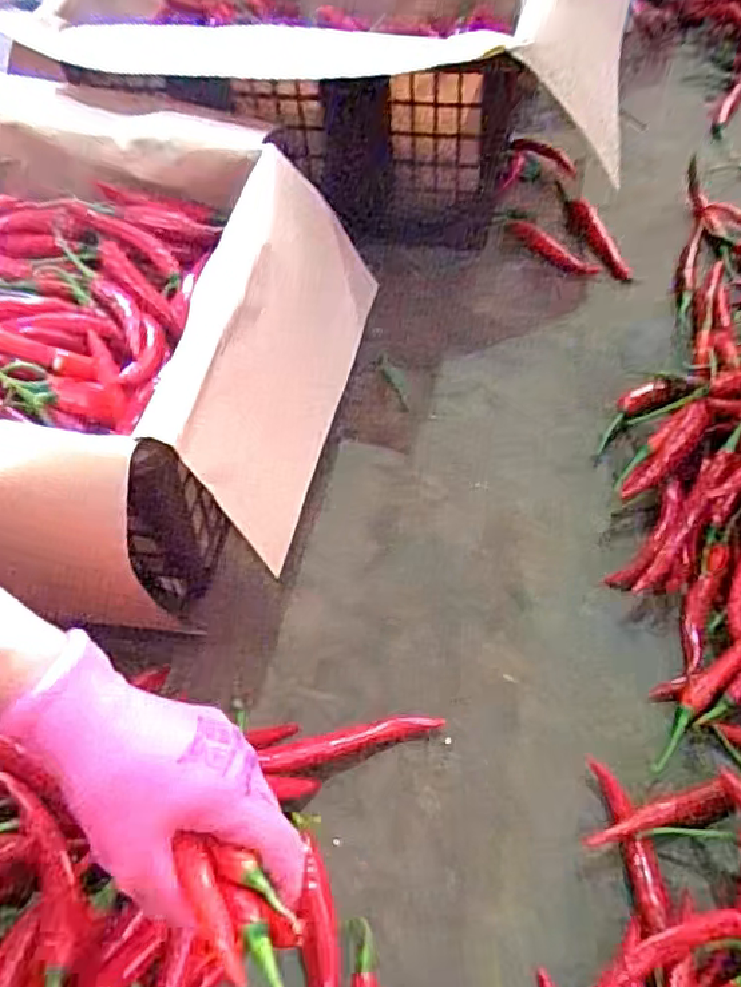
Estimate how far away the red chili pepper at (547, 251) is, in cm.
82.4
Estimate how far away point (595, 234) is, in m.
0.807
